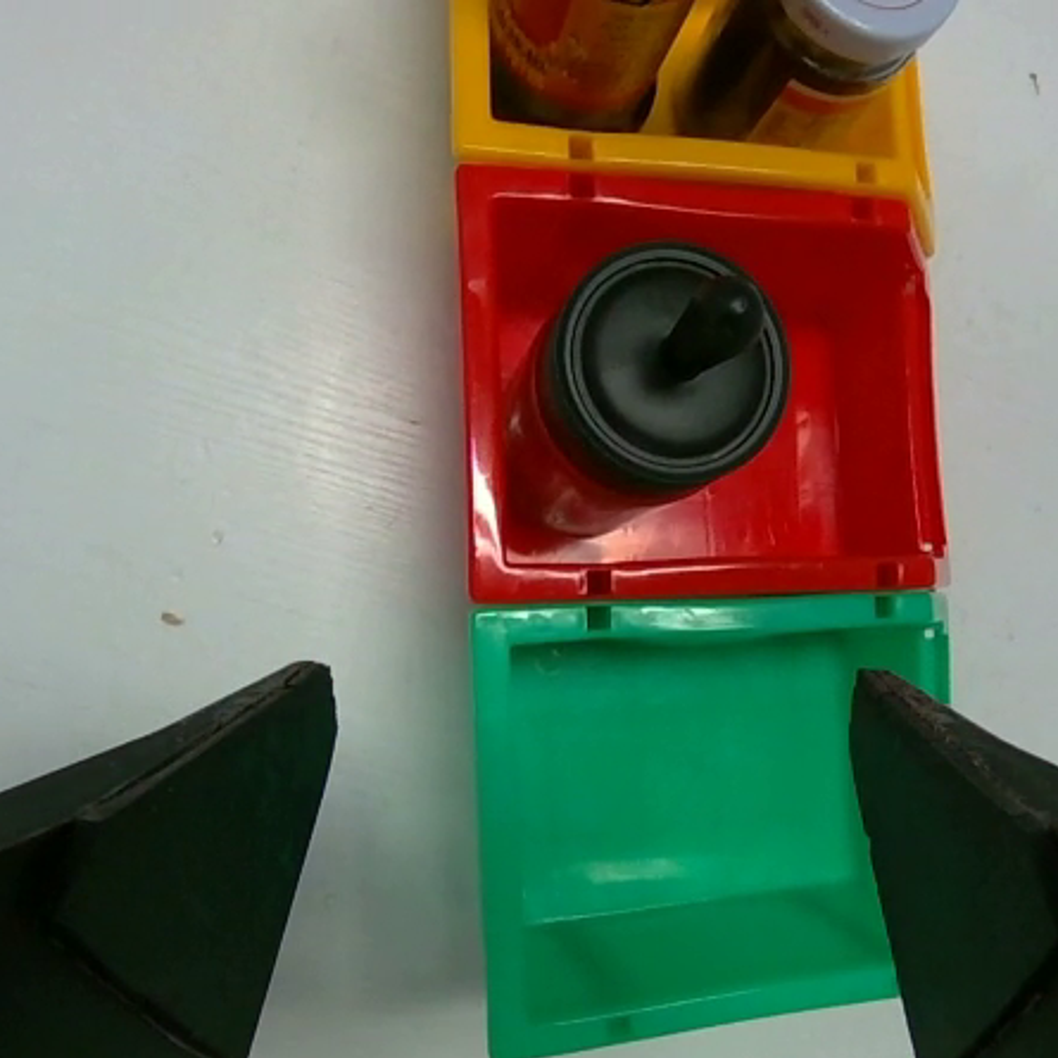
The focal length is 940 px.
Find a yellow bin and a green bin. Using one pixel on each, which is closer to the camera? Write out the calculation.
Yellow bin: at (690, 162), depth ≈ 26.5 cm
Green bin: at (690, 809), depth ≈ 34.1 cm
Comparison: 26.5 < 34.1
Closer to the camera: yellow bin
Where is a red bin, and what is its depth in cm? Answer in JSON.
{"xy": [866, 479], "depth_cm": 34.6}
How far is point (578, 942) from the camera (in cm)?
30.0
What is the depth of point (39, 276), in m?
0.290
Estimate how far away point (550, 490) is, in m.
0.265
